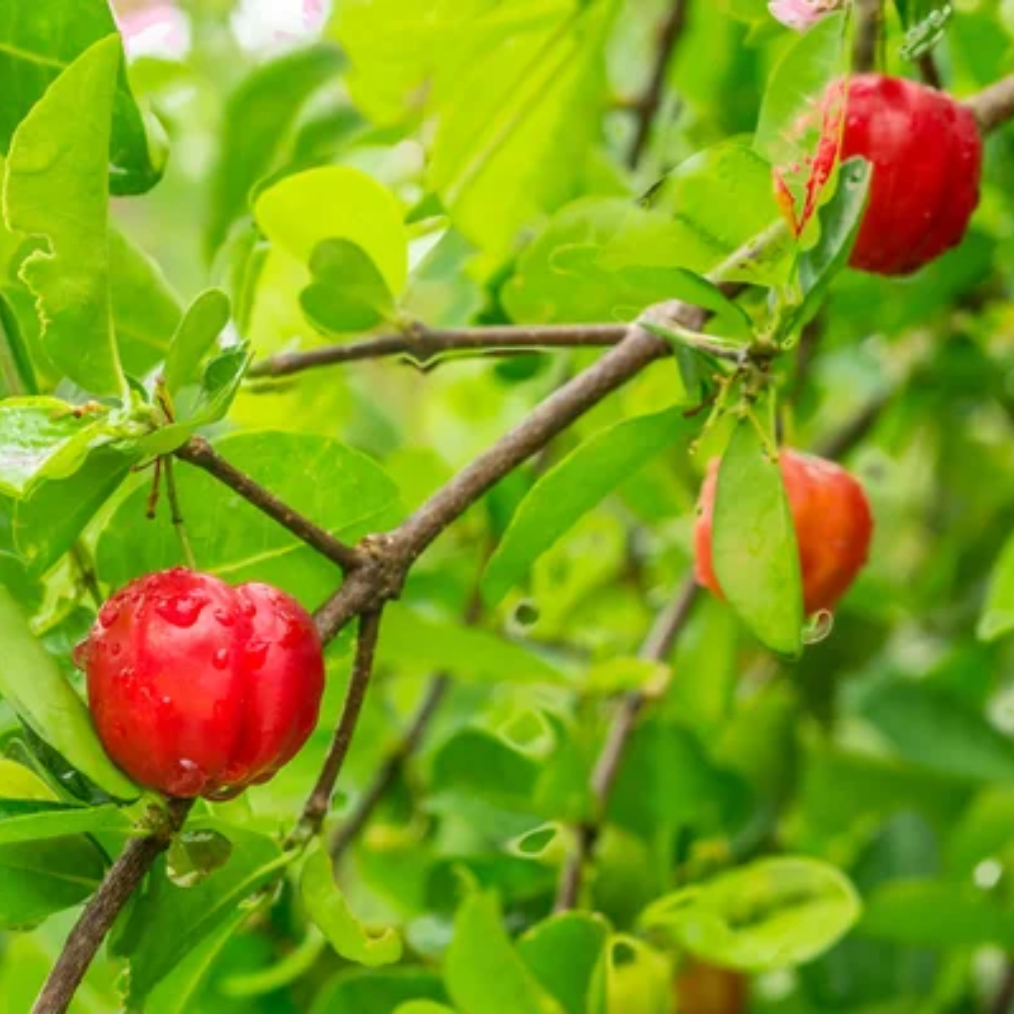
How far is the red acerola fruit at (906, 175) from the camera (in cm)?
50.6
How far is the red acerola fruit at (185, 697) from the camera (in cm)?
46.8
